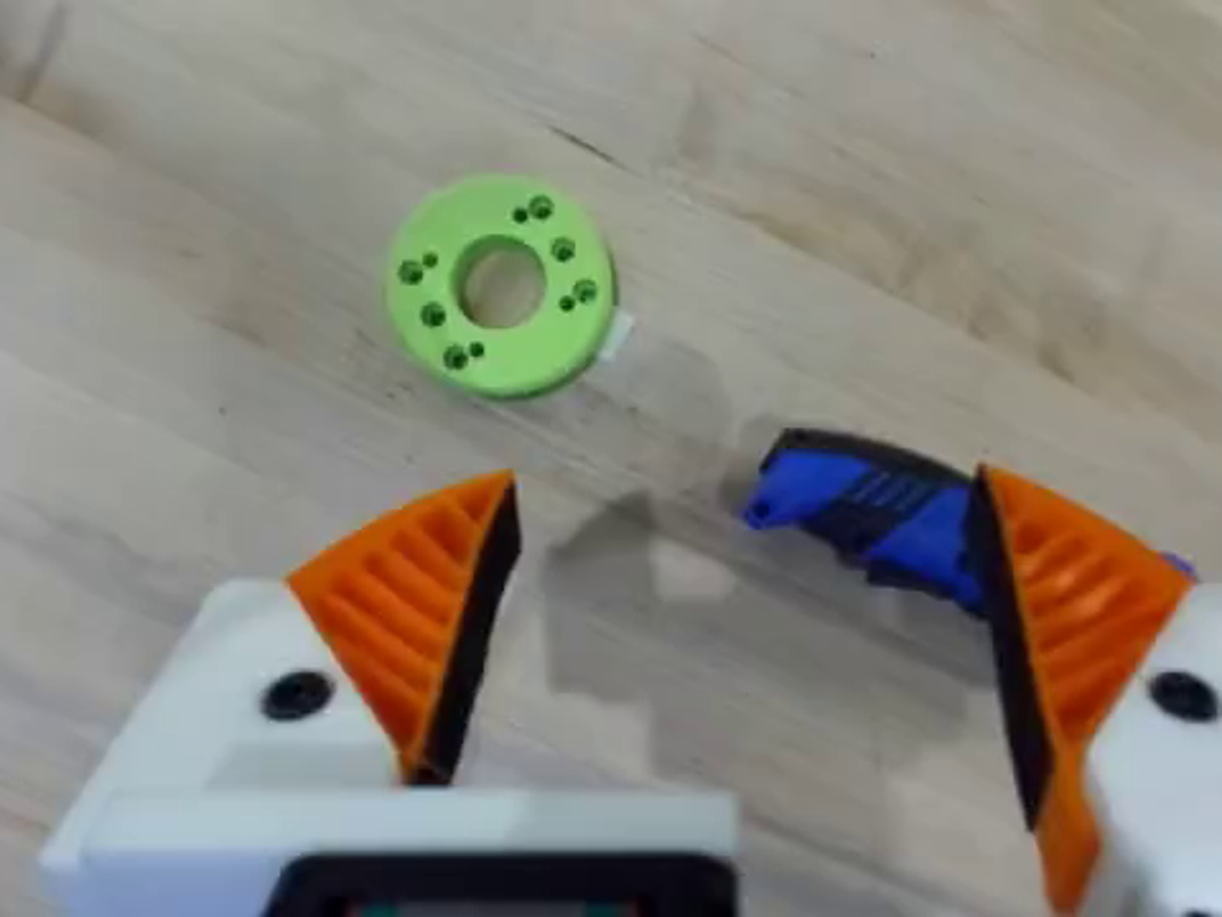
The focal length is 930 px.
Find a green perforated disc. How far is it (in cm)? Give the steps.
Pixel: (512, 360)
Edges: (388, 286), (612, 286)
Size in the image = 612 - 388 = 224 px
Actual size: about 8.8 cm
Depth = focal length * actual size / size in the image = 930 * 8.8 / 224 = 36.5 cm
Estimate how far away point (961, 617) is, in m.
0.396
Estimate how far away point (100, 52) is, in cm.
38.4
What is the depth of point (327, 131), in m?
0.390
